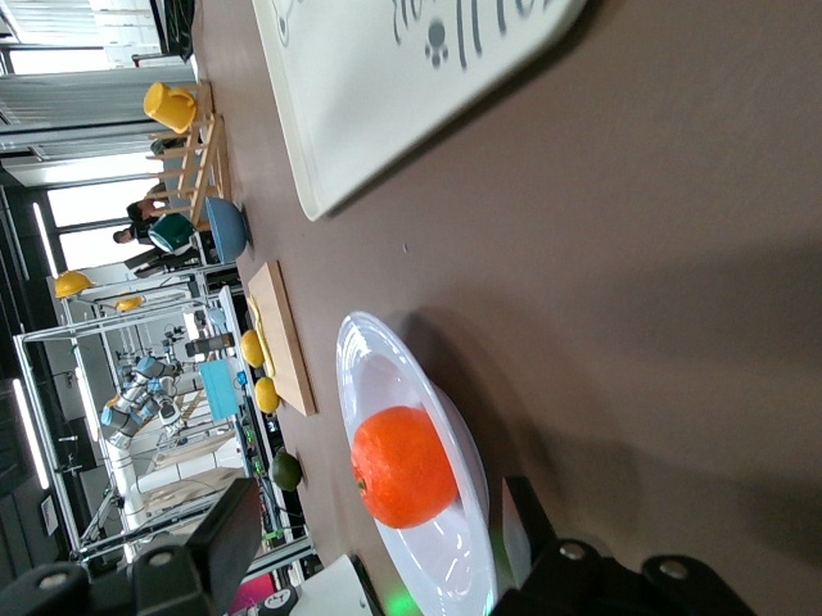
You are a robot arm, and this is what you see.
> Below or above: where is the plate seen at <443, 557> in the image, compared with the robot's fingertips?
below
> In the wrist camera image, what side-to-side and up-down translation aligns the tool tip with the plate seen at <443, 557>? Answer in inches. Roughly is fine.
1 to the right, 5 down
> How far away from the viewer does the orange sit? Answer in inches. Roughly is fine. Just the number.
11
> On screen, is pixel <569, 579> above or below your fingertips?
below
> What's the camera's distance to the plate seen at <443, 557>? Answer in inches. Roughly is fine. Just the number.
13
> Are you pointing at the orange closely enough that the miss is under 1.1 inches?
no
